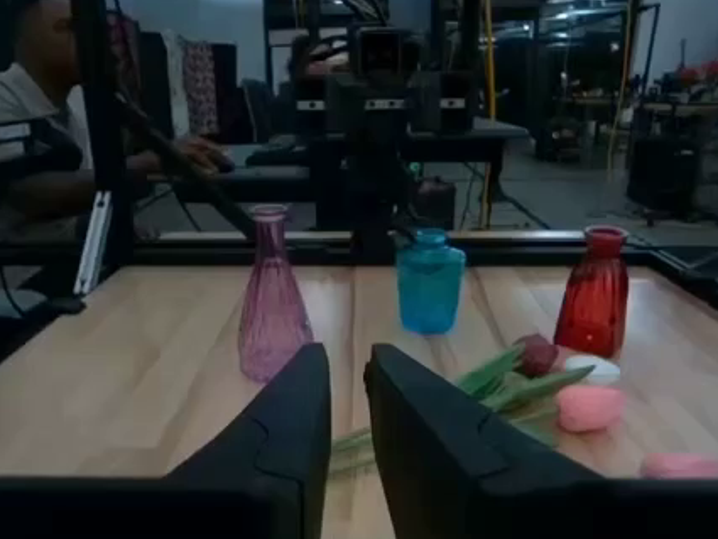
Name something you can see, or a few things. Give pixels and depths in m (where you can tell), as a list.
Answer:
- vases [433,279]: 0.526 m
- person [44,103]

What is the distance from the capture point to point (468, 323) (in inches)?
22.54

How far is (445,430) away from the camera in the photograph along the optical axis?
7.1 cm

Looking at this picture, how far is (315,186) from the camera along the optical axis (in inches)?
41.86

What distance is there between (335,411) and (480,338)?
0.609 feet

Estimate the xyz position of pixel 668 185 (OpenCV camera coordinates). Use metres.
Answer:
(2.295, -0.632, 4.356)

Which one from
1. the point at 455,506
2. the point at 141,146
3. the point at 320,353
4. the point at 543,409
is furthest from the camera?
the point at 141,146

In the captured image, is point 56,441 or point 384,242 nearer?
point 56,441

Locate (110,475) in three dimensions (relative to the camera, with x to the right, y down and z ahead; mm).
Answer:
(-161, 134, 338)

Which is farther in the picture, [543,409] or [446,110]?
[446,110]

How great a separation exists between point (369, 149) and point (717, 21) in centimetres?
539.2

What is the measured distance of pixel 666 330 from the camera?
1.858 ft

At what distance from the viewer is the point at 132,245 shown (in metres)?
0.751

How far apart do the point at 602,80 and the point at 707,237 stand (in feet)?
7.065

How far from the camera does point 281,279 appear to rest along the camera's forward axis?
0.450 m

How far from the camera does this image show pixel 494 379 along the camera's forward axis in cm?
45.2

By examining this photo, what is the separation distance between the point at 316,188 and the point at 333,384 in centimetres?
63.9

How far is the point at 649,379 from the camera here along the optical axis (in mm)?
473
